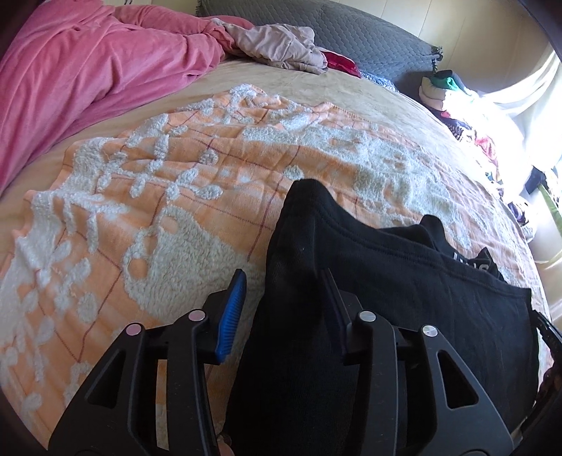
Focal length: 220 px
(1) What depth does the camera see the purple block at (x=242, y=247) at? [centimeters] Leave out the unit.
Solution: purple block not visible
(2) Find the black garment. Give the pixel, then the depth in centimeters.
Solution: (x=404, y=288), 13.4 cm
(3) Where along the depth axis is the spot at pixel (x=449, y=250), counting from the camera? [centimeters] Leave out the unit.
Solution: 17.2
(4) Need the closer of the spot at pixel (x=174, y=233) and the spot at pixel (x=266, y=219) to the camera.
Solution: spot at pixel (x=174, y=233)
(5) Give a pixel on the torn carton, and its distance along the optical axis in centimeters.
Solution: no torn carton in this image
